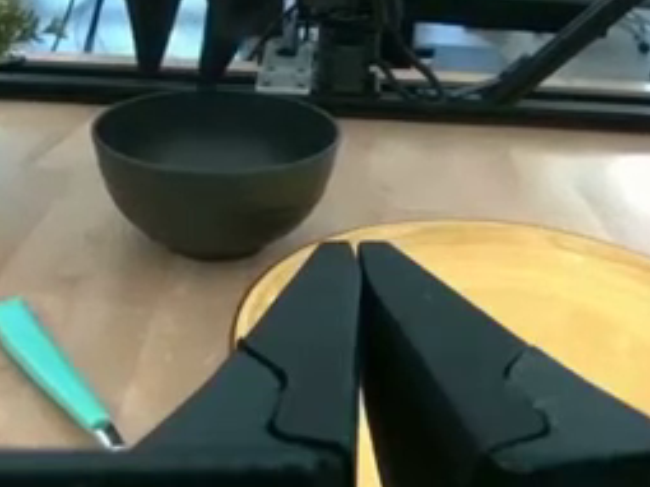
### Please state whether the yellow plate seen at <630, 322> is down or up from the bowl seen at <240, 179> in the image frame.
down

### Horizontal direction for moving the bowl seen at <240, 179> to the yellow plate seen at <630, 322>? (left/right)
right

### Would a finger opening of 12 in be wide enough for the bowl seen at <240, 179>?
yes

